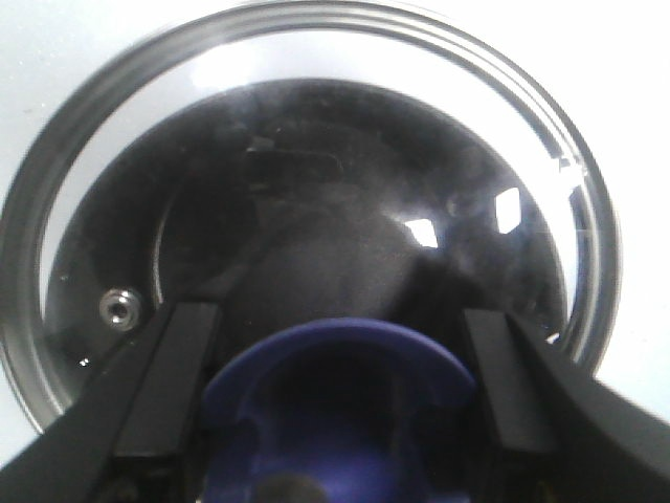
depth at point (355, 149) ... 22 cm
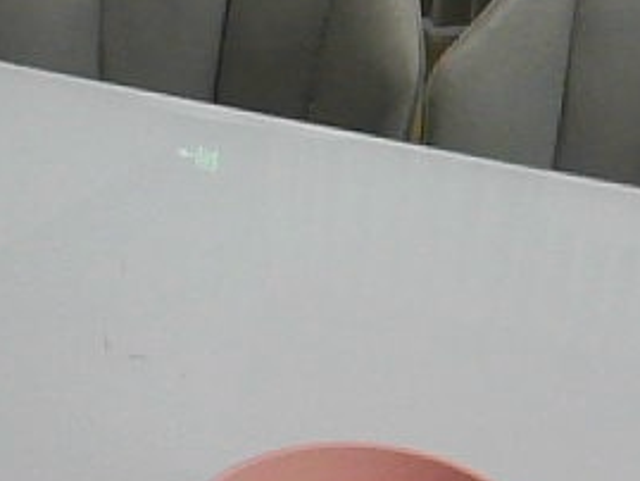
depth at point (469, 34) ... 113 cm
